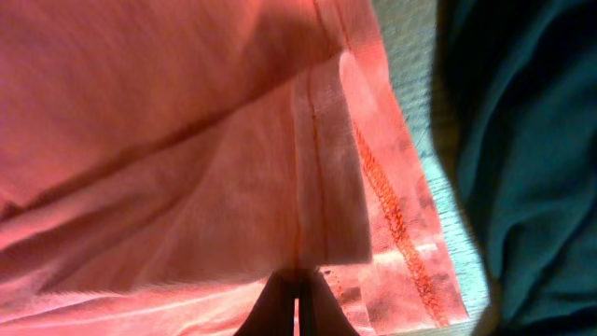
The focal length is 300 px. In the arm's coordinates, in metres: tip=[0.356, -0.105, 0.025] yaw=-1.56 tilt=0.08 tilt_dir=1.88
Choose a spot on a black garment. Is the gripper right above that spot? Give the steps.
Black garment: pixel (520, 62)
Going straight down, the gripper lands at: (301, 221)
Error right in the picture ≈ 0.059 m
Error up in the picture ≈ 0.063 m
Picture right, in the arm's axes = (cos(yaw), sin(yaw)) = (cos(-1.56), sin(-1.56)) = (0.011, -1.000)
Picture up, in the arm's axes = (-sin(yaw), cos(yaw)) = (1.000, 0.011)
Move = error right × picture right + error up × picture up = 0.059 × (0.011, -1.000) + 0.063 × (1.000, 0.011) = (0.064, -0.058) m
Goal = tip + move = (0.356, -0.105) + (0.064, -0.058) = (0.420, -0.163) m
Length of the move = √(0.064² + (-0.058)²) = 0.086 m
Lined up (within 0.02 m)? 0.086 ≥ 0.02, so no
